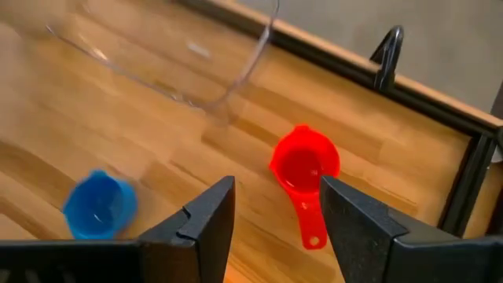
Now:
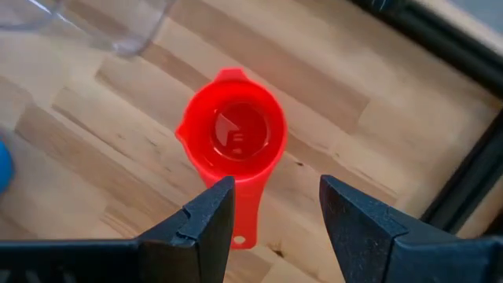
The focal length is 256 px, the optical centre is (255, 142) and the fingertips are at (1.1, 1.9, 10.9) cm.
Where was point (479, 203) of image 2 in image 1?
[474, 204]
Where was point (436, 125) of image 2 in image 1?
[431, 154]
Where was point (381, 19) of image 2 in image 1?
[381, 94]
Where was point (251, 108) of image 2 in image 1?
[308, 152]
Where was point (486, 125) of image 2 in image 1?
[463, 151]
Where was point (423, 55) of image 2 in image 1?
[411, 112]
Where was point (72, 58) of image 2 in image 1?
[183, 128]
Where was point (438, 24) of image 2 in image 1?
[416, 95]
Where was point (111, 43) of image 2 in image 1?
[210, 117]
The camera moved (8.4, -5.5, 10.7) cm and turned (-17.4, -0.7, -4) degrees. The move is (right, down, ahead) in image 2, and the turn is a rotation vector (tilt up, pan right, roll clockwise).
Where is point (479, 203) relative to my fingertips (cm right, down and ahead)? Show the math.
Match in image 1: (474, 204)
Lens distortion: small
With the camera's turn undone = (474, 204) rotated by (17.4, 0.7, 4) degrees = (470, 140)
Parallax in y = 140 - 203 = -63 px
Pixels from centre = 140 - 142 = -2 px
Depth = (focal length × move down - pixels from centre × move ahead) / parallax = (256 × (-5.5) - (-2) × 10.7) / (-63) = (-1408 - (-21.4)) / (-63) = -1386.6 / (-63) = 22.0 cm
Right of the camera ≈ 19.4 cm
Down from the camera ≈ 5.4 cm
From the fingertips = (right, down, depth) - fingertips = (19.4, 5.4, 22.0) - (1.1, 1.9, 10.9) = (18.3, 3.5, 11.1) cm
Between the fingers? no
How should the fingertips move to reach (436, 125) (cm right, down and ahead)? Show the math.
Match in image 1: (431, 154)
Lens distortion: small
With the camera's turn undone = (431, 154) rotated by (17.4, 0.7, 4) degrees = (442, 88)
Parallax in y = 88 - 125 = -37 px
Pixels from centre = 88 - 142 = -54 px
Depth = (focal length × move down - pixels from centre × move ahead) / parallax = (256 × (-5.5) - (-54) × 10.7) / (-37) = (-1408 - (-577.8)) / (-37) = -830.2 / (-37) = 22.4 cm
Right of the camera ≈ 16.0 cm
Down from the camera ≈ -1.5 cm
From the fingertips = (right, down, depth) - fingertips = (16.0, -1.5, 22.4) - (1.1, 1.9, 10.9) = (14.9, -3.4, 11.5) cm
Between the fingers? no
